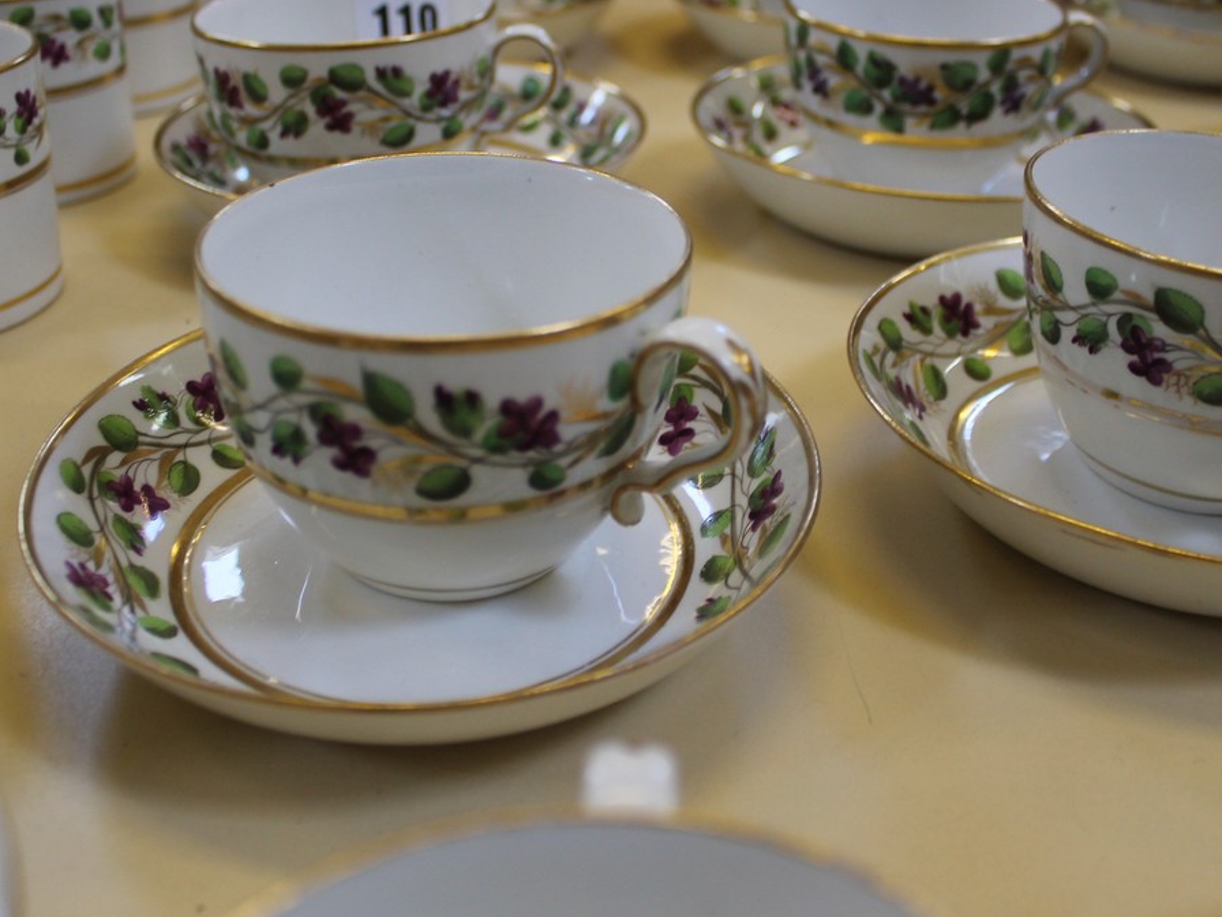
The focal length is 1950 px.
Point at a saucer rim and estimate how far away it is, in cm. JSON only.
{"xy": [408, 712], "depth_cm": 30.6}
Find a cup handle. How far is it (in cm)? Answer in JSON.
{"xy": [735, 407], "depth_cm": 32.6}
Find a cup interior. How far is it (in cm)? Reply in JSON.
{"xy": [443, 247], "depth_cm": 39.7}
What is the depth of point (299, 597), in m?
0.355
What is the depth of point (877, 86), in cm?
50.5
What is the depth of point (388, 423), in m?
0.319
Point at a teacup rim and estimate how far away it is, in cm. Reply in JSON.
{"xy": [463, 339], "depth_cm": 31.4}
